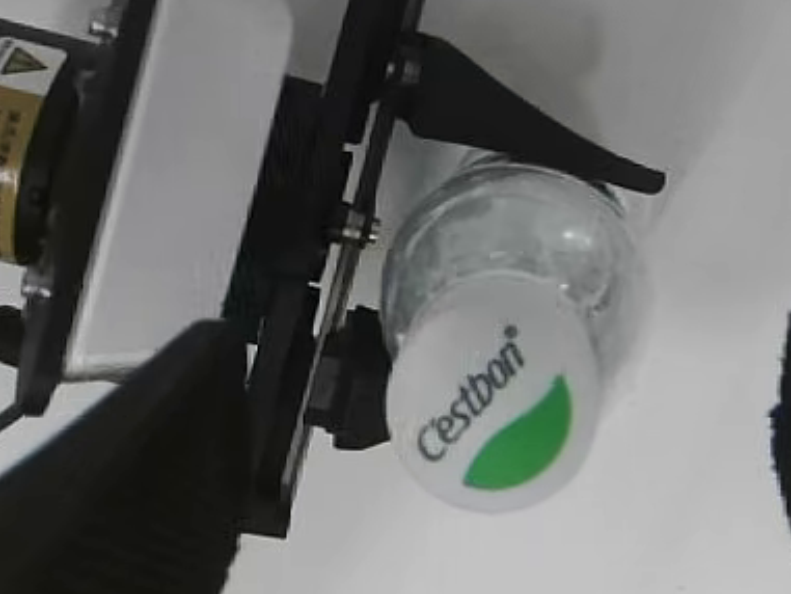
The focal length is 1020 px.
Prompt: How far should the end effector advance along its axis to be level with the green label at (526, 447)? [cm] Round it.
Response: 2 centimetres

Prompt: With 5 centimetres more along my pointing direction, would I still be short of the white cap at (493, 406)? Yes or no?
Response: No

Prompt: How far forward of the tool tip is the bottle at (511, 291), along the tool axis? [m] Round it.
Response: 0.03 metres

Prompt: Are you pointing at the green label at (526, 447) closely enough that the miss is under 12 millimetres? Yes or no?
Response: No

